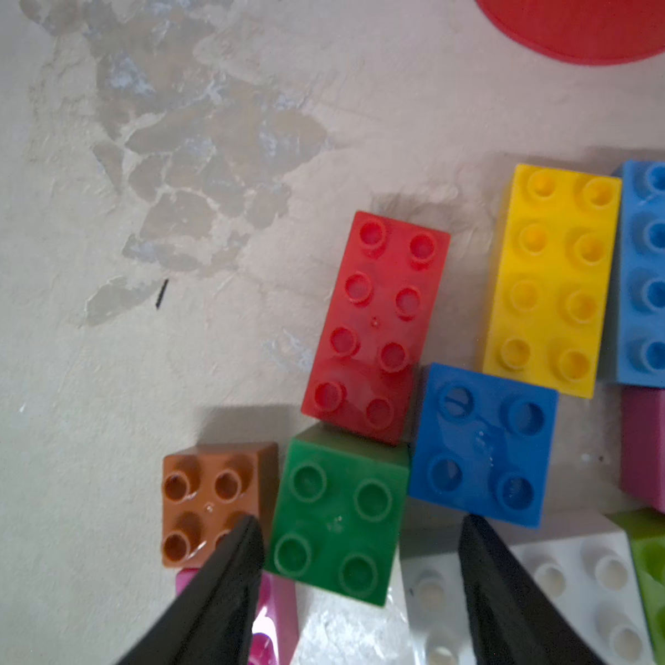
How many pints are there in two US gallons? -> There are 16 US pints in two US gallons.
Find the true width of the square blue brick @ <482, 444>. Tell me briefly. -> 3.3 cm
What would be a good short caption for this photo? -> Gripper reaching over colourful toy bricks
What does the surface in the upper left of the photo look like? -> It is pale and worn, with irregular greyish-brown patches that look like peeling or flaking.
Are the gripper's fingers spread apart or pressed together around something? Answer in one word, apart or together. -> Apart
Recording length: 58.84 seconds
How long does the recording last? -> The recording lasts 58.84 seconds.
